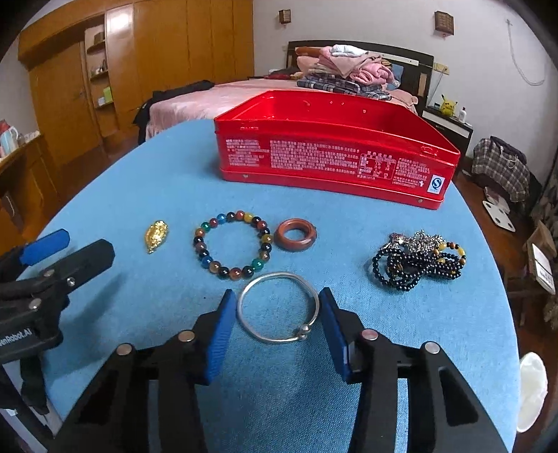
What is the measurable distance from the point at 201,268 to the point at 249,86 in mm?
1688

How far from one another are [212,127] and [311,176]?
29.2 cm

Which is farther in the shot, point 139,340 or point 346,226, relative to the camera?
point 346,226

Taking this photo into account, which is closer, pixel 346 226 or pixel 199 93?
pixel 346 226

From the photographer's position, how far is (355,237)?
0.159 m

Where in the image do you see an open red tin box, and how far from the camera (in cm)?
(331,152), 17.7 cm

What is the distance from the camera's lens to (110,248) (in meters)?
0.101

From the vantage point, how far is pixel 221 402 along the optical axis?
0.252 ft

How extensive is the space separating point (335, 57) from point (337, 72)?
0.103m

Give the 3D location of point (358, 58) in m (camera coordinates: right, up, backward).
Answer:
(0.465, 0.994, -0.935)

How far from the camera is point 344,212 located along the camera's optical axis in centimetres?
18.1

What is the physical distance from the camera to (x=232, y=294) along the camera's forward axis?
112 millimetres

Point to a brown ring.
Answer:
[296,235]

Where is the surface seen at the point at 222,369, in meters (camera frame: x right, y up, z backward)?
(-0.028, -0.072, -0.090)

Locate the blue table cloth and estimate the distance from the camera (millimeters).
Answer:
[135, 195], 214 millimeters

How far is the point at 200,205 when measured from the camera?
19.2 centimetres

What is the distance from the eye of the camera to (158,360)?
0.060 metres

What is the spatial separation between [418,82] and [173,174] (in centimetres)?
230.9

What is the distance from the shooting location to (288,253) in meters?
0.148

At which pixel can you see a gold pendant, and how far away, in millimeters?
[156,236], 156 millimeters

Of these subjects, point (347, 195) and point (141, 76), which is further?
point (141, 76)

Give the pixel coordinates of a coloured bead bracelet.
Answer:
(232, 245)

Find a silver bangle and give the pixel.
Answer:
(277, 309)
